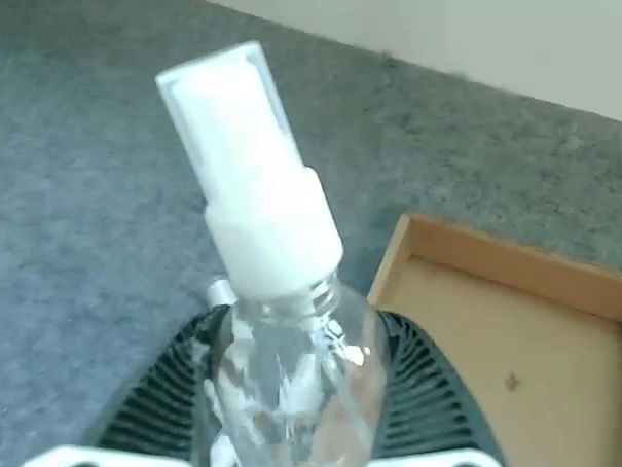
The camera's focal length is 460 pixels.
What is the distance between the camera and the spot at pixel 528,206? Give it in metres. 0.308
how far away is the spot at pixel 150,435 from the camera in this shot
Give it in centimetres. 8.2
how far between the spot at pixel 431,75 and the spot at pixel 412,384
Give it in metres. 0.340
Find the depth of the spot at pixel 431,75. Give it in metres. 0.382
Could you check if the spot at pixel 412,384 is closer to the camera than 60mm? Nope.
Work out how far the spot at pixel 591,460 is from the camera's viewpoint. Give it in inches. 8.9
